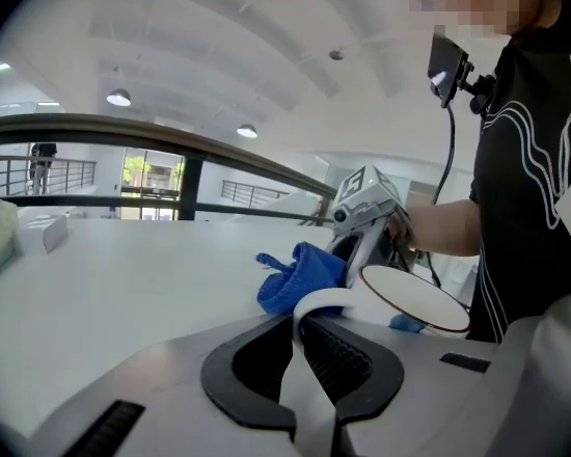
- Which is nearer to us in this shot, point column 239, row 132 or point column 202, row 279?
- Point column 202, row 279.
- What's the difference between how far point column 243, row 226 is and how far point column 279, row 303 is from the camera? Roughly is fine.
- 0.4m.
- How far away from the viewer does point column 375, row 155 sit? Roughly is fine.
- 2.8m.
